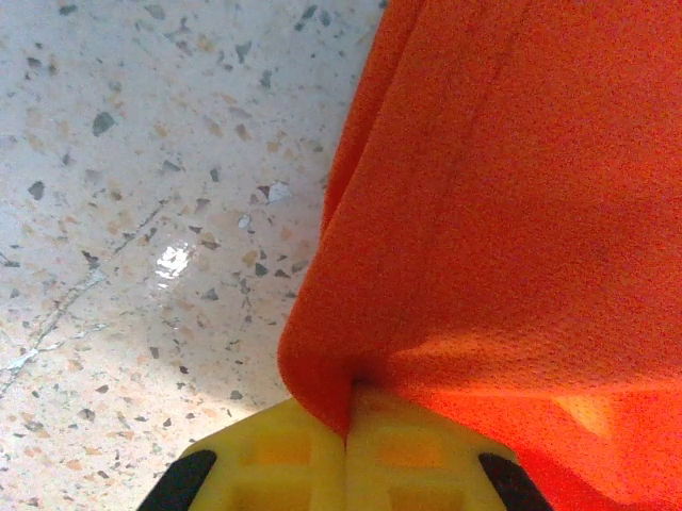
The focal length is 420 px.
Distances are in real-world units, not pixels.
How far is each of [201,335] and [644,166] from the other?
9.0 centimetres

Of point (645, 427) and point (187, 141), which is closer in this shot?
point (187, 141)

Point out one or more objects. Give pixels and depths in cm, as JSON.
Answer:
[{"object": "orange cloth", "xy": [352, 351], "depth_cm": 7.9}]

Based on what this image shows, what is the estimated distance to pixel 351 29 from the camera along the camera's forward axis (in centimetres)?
6.4

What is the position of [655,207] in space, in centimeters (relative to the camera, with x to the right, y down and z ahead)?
(5.7, -0.9, 7.4)

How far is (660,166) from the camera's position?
72 mm

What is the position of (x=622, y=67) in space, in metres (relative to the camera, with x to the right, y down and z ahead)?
(0.046, -0.031, 0.067)

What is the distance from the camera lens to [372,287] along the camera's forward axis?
76 millimetres

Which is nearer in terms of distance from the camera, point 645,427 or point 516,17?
point 516,17

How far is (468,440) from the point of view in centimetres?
6.6

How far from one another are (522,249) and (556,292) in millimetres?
11

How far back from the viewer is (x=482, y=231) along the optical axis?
0.075 meters

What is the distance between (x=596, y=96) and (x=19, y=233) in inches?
4.21

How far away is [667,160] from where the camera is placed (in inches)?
2.82

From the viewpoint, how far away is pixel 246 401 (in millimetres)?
94

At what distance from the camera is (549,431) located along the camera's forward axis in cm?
9.4

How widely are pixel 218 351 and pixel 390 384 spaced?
0.037 metres
